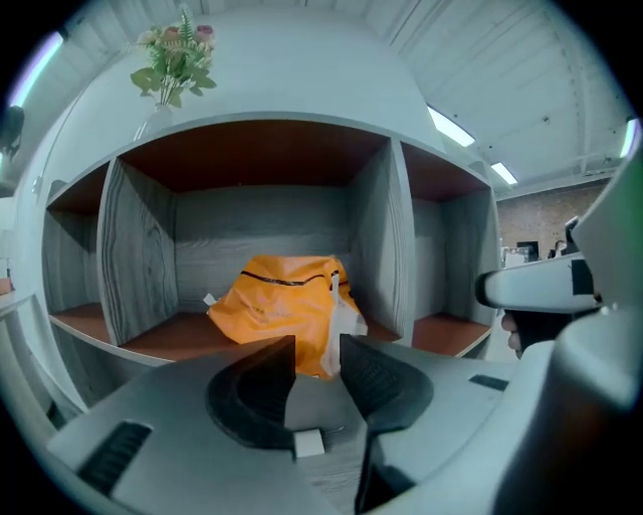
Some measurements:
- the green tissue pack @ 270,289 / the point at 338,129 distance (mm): Not in view
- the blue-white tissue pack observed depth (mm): Not in the image
- pixel of the pack: 281,303
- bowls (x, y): No bowls visible
